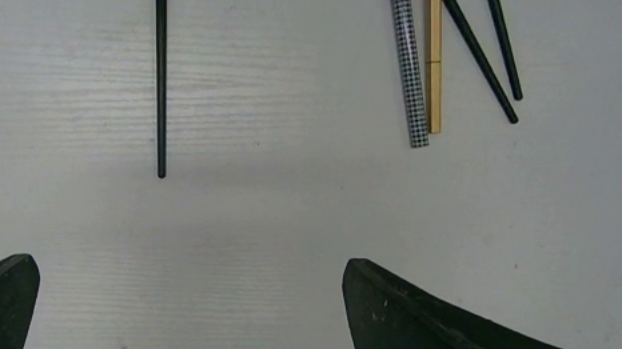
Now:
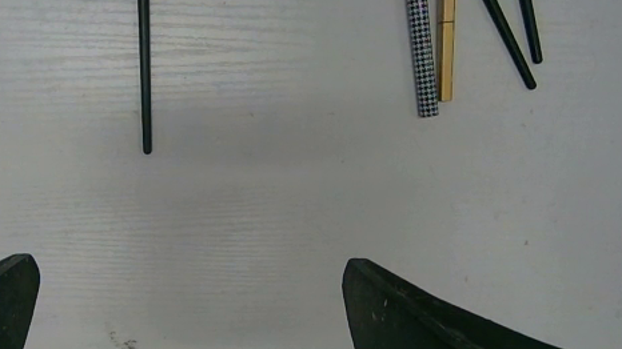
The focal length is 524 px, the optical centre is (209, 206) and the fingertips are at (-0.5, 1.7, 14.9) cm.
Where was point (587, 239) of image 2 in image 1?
[574, 263]
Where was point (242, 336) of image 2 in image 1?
out of view
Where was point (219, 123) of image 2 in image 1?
[227, 151]
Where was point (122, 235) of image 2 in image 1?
[136, 253]
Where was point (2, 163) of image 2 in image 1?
[26, 185]
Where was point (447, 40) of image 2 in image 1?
[435, 78]
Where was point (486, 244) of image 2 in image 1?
[477, 267]
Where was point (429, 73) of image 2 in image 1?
[419, 108]
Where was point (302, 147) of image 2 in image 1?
[304, 173]
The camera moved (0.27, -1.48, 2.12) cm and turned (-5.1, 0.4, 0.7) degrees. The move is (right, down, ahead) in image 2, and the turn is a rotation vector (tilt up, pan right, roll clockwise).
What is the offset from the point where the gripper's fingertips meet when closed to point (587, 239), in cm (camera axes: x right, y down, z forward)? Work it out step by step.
Match in image 1: (574, 263)
Lens distortion: small
Corrected for the turn = (574, 263) rotated by (5.1, -0.4, -0.7) degrees = (567, 212)
Disparity in y = 212 - 239 = -27 px
Pixels from centre = 212 - 206 = 6 px
Depth = (focal length · move down - pixels from centre · move ahead) / disparity = (524 · (-1.48) - 6 · 2.12) / (-27) = (-775.52 - 12.72) / (-27) = -788.24 / (-27) = 29.2 cm
Right of the camera ≈ 21.4 cm
Down from the camera ≈ 1.8 cm
From the fingertips = (right, down, depth) - fingertips = (21.4, 1.8, 29.2) - (-0.5, 1.7, 14.9) = (21.9, 0.1, 14.3) cm
Between the fingers? no
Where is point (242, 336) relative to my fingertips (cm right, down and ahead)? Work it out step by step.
Match in image 1: out of view, so can't triangulate
Depth by eye ≈ 29.7 cm
Right of the camera = (x - centre x) · depth / focal length = (242 - 209) · 29.7 / 524 = 1.9 cm
Down from the camera = (y - centre y) · depth / focal length = (336 - 206) · 29.7 / 524 = 7.4 cm
From the fingertips = (right, down, depth) - fingertips = (1.9, 7.4, 29.7) - (-0.5, 1.7, 14.9) = (2.4, 5.7, 14.8) cm
Between the fingers? no
